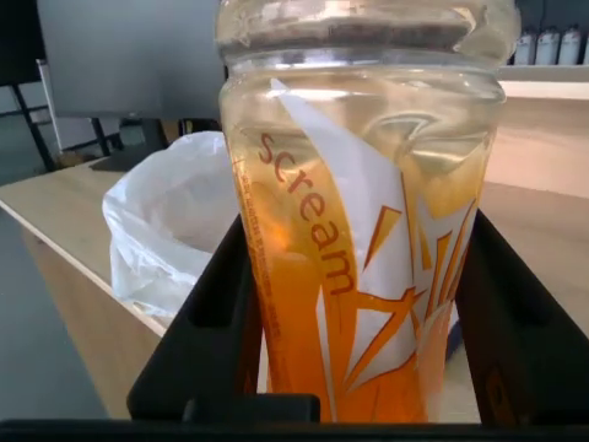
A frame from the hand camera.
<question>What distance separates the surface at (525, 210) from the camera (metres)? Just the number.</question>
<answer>0.503</answer>
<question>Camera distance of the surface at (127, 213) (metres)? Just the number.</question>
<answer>0.504</answer>
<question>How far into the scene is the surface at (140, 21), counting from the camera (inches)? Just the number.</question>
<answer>36.3</answer>
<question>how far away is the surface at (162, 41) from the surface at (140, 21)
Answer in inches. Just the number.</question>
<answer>3.2</answer>
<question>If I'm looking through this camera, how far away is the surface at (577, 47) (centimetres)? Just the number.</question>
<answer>151.3</answer>
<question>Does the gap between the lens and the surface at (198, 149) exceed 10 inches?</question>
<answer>yes</answer>
